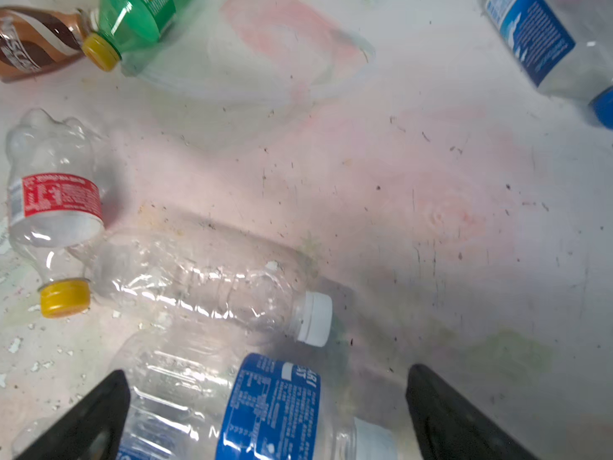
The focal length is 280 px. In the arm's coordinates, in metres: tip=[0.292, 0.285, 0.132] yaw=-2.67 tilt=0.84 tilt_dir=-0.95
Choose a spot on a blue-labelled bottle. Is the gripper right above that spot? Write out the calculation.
Blue-labelled bottle: pixel (268, 409)
Where the gripper would land: (283, 362)
Gap right in the picture ≈ -0.006 m
Gap up in the picture ≈ -0.019 m
Picture right, in the arm's axes = (cos(yaw), sin(yaw)) = (cos(-2.67), sin(-2.67)) = (-0.891, -0.454)
Picture up, in the arm's axes = (-sin(yaw), cos(yaw)) = (0.454, -0.891)
Move = gap right · picture right + gap up · picture up = -0.006 · (-0.891, -0.454) + (-0.019) · (0.454, -0.891) = (-0.003, 0.020) m
New position = tip + move = (0.292, 0.285) + (-0.003, 0.020) = (0.289, 0.305) m
Distance to move = √((-0.003)² + 0.020²) = 0.02022 m
Lined up (within 0.02 m)? 0.02022 ≥ 0.02, so no
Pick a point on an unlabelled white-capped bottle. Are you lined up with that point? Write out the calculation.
Unlabelled white-capped bottle: pixel (203, 288)
Where the gripper would land: (283, 362)
Gap right in the picture ≈ -0.066 m
Gap up in the picture ≈ 0.047 m
Picture right, in the arm's axes = (cos(yaw), sin(yaw)) = (cos(-2.67), sin(-2.67)) = (-0.891, -0.454)
Picture up, in the arm's axes = (-sin(yaw), cos(yaw)) = (0.454, -0.891)
Move = gap right · picture right + gap up · picture up = -0.066 · (-0.891, -0.454) + 0.047 · (0.454, -0.891) = (0.080, -0.012) m
New position = tip + move = (0.292, 0.285) + (0.080, -0.012) = (0.372, 0.273) m
Distance to move = √(0.080² + (-0.012)²) = 0.081 m
Lined up (within 0.02 m)? 0.081 ≥ 0.02, so no
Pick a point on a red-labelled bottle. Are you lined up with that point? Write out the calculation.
Red-labelled bottle: pixel (54, 200)
Where the gripper would land: (283, 362)
Gap right in the picture ≈ -0.162 m
Gap up in the picture ≈ 0.101 m
Picture right, in the arm's axes = (cos(yaw), sin(yaw)) = (cos(-2.67), sin(-2.67)) = (-0.891, -0.454)
Picture up, in the arm's axes = (-sin(yaw), cos(yaw)) = (0.454, -0.891)
Move = gap right · picture right + gap up · picture up = -0.162 · (-0.891, -0.454) + 0.101 · (0.454, -0.891) = (0.190, -0.016) m
New position = tip + move = (0.292, 0.285) + (0.190, -0.016) = (0.482, 0.269) m
Distance to move = √(0.190² + (-0.016)²) = 0.191 m
Lined up (within 0.02 m)? 0.191 ≥ 0.02, so no
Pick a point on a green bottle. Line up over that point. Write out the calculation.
Green bottle: pixel (139, 1)
Where the gripper would land: (283, 362)
Gap right in the picture ≈ -0.125 m
Gap up in the picture ≈ 0.292 m
Picture right, in the arm's axes = (cos(yaw), sin(yaw)) = (cos(-2.67), sin(-2.67)) = (-0.891, -0.454)
Picture up, in the arm's axes = (-sin(yaw), cos(yaw)) = (0.454, -0.891)
Move = gap right · picture right + gap up · picture up = -0.125 · (-0.891, -0.454) + 0.292 · (0.454, -0.891) = (0.244, -0.203) m
New position = tip + move = (0.292, 0.285) + (0.244, -0.203) = (0.536, 0.082) m
Distance to move = √(0.244² + (-0.203)²) = 0.317 m
Lined up before moving (within 0.02 m)? 0.317 ≥ 0.02, so no
